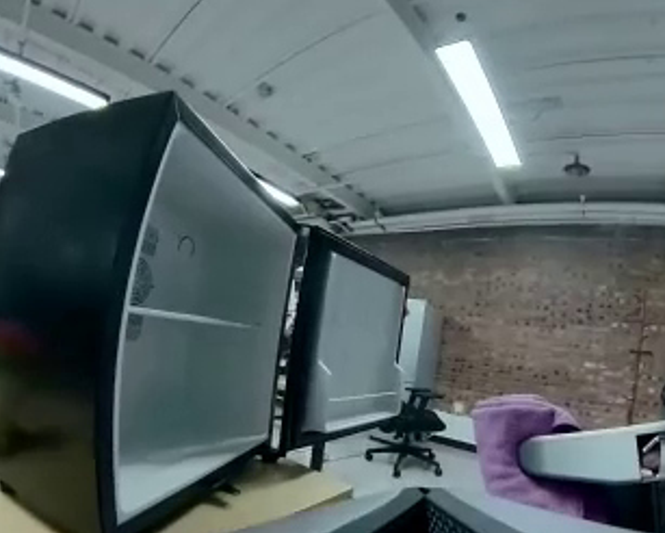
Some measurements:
[request] In this picture, how far from the camera is the cloth at (523, 427)? [meters]
[reply] about 0.17 m
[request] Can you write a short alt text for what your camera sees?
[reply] A small black fridge stands open and empty in a workshop-like room with a brick wall.
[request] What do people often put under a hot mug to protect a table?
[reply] A coaster
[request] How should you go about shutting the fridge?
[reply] Push the door gently by its outer edge and swing it around on its hinge until it seals, keeping the fridge from tipping or sliding.
[request] Where along the depth axis is pixel (269, 113), counting from the camera? [meters]
[reply] about 3.01 m
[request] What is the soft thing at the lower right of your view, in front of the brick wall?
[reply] It's a purple cloth, probably a towel.
[request] How far is the fridge at (131, 349) from me, looking through this camera? [meters]
[reply] about 0.50 m
